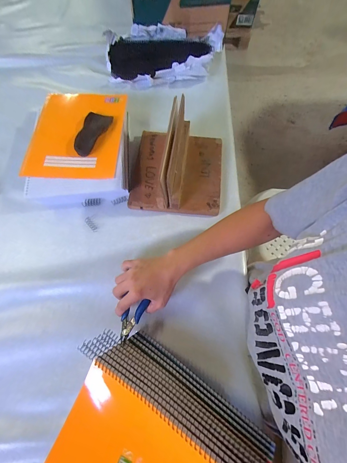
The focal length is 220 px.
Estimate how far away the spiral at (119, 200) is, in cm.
50.7
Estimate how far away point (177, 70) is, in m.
0.591
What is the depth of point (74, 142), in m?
0.470
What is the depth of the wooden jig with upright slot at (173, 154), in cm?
47.7
